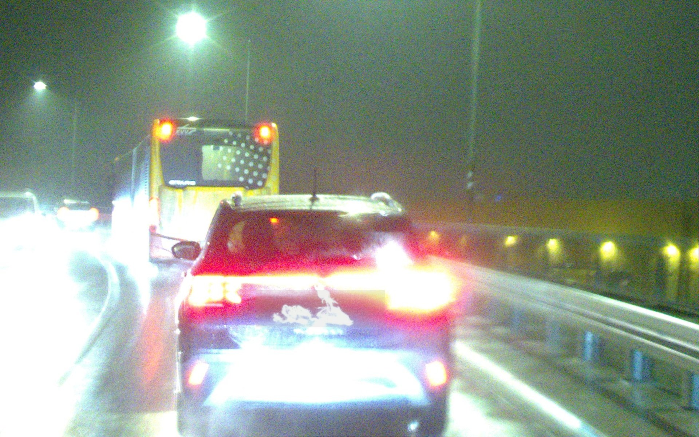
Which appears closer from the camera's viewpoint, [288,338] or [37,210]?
[288,338]

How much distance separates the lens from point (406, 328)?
689 cm

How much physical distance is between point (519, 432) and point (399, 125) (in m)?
1.93

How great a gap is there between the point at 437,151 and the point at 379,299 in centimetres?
89

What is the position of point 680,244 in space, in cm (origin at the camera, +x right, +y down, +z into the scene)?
(442, 40, 1655)

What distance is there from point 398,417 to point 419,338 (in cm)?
45

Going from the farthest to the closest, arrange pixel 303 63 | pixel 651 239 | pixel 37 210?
pixel 37 210 > pixel 651 239 > pixel 303 63

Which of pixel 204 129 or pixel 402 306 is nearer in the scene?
pixel 402 306

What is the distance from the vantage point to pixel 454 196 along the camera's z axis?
680 centimetres

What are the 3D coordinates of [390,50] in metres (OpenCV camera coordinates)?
(0.24, -0.89, 6.83)

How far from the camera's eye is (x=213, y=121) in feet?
77.0

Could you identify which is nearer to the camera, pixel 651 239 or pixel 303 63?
pixel 303 63

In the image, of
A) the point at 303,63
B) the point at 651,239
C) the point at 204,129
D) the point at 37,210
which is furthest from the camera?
the point at 37,210

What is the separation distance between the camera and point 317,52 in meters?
6.92

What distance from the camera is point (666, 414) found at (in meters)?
8.51

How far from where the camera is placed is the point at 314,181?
6.85 m

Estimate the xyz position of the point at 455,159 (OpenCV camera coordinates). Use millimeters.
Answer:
(605, -301, 6933)

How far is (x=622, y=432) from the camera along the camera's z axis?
792 centimetres

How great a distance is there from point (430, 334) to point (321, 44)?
1679 millimetres

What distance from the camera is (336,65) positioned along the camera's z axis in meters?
6.77

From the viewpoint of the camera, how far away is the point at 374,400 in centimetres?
679

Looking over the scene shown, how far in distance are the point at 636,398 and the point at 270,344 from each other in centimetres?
356

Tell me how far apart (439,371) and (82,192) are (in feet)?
168
